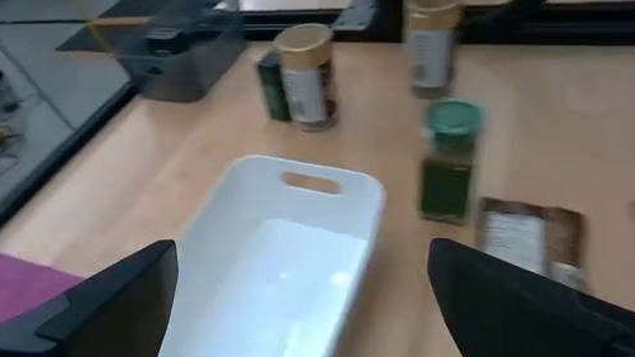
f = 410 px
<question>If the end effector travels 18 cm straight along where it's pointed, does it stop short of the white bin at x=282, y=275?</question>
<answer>yes</answer>
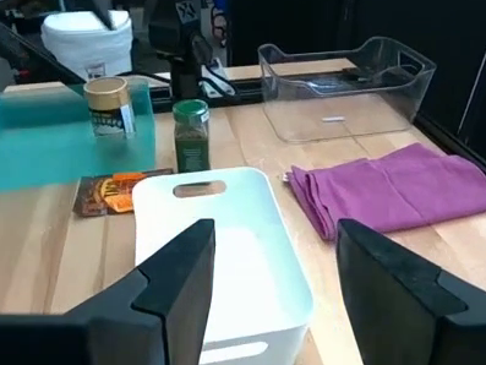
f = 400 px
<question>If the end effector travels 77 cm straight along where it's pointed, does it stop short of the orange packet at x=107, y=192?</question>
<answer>no</answer>
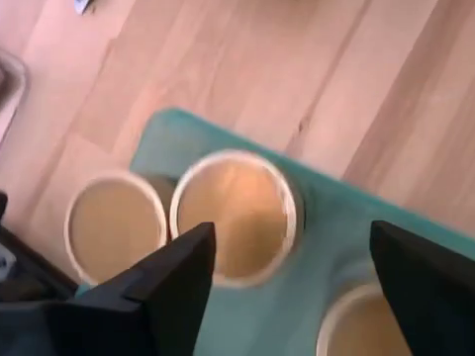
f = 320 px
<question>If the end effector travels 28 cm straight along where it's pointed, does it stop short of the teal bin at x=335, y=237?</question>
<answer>no</answer>
